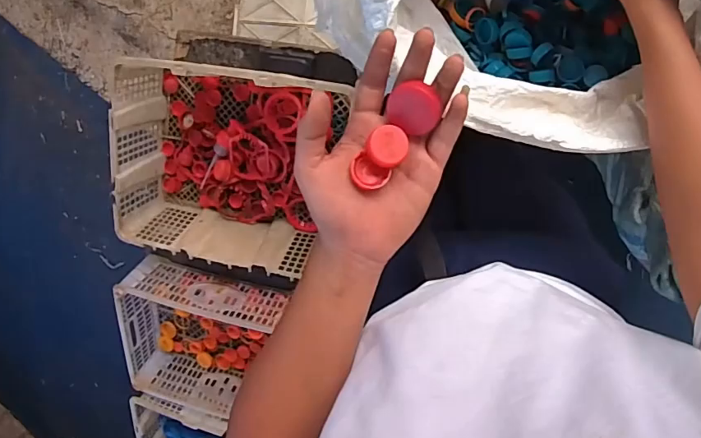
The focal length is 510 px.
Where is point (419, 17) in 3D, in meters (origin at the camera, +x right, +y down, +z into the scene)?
(0.075, -0.232, 0.547)

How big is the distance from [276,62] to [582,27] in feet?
1.869

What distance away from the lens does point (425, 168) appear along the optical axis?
1.225 ft

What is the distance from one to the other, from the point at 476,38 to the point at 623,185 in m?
0.378

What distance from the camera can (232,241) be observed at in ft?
3.139

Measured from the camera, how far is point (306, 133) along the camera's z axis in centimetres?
36.1

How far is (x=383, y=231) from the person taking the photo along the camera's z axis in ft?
1.256

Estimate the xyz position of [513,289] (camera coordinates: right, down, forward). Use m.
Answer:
(0.132, 0.061, 0.401)

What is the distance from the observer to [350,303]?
40.5 cm

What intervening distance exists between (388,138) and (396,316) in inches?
5.52

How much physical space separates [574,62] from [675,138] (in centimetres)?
20.9

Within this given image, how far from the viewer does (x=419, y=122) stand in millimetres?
358

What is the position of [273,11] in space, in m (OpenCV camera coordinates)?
(-0.175, -0.423, 0.990)

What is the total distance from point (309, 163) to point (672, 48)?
32.7cm

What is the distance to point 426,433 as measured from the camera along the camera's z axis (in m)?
0.271

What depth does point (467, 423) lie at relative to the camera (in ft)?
0.895

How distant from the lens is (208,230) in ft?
3.245
